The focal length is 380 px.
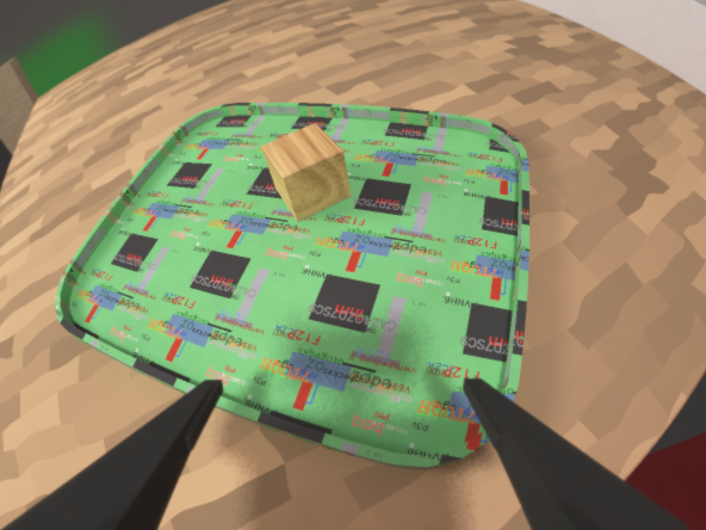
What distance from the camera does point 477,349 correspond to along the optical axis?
0.580 feet

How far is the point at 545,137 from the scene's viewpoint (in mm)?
270

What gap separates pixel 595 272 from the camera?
0.195 metres

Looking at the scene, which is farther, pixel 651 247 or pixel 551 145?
pixel 551 145

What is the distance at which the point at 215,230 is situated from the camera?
24.4cm

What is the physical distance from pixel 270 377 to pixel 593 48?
53.3 cm

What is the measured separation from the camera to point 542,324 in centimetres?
18.3

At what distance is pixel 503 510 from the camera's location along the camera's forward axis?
133mm

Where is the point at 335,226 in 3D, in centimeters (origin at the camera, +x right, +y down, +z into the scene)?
(-1.1, -2.4, 23.3)

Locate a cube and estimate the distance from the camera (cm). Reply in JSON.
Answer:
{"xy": [308, 171], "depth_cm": 21.4}

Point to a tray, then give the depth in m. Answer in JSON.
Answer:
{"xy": [324, 284], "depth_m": 0.209}

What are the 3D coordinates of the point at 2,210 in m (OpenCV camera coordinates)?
(-0.427, -0.067, 0.326)

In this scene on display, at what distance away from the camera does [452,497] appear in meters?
0.141

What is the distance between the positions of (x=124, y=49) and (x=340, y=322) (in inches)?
30.72

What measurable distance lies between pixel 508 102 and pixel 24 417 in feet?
1.498

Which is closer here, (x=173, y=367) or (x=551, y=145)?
(x=173, y=367)

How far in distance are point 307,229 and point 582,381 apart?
0.179 meters

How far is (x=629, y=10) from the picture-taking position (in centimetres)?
34.9

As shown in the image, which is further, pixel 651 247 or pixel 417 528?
pixel 651 247
